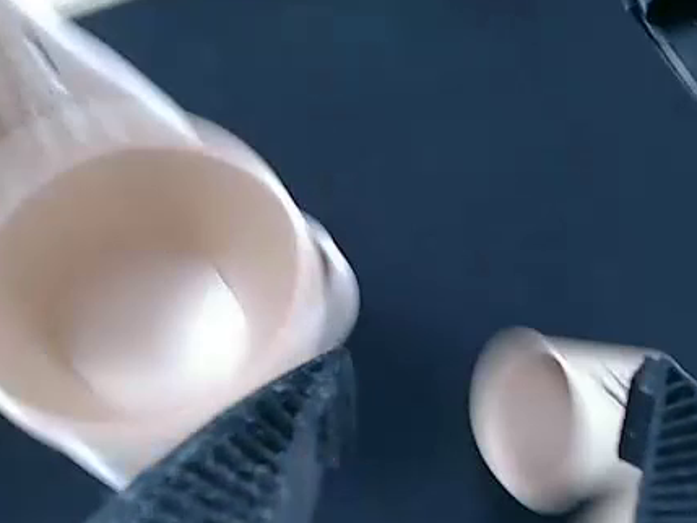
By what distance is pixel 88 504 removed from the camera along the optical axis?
0.314 meters

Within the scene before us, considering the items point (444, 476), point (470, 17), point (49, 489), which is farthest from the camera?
point (470, 17)

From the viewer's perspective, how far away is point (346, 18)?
0.380 m

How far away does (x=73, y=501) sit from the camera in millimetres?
313

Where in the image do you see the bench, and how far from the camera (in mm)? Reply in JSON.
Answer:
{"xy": [462, 104], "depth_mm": 391}

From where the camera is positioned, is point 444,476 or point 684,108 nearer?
point 444,476

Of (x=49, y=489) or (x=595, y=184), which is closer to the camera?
(x=49, y=489)

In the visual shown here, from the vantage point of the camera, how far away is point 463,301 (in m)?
0.374

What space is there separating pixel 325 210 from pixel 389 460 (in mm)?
123

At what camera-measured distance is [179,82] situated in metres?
0.350

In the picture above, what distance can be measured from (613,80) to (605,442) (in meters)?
0.222

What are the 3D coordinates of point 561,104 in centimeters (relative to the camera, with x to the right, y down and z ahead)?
(12.1, -8.9, 40.9)

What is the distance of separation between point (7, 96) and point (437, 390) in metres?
0.226

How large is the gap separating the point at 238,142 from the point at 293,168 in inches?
1.13

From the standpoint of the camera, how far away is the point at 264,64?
1.193 ft

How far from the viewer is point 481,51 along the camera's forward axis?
1.312 feet

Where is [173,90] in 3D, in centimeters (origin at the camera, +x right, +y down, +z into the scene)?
(-8.1, -8.0, 34.9)

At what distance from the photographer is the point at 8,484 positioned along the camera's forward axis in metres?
0.308
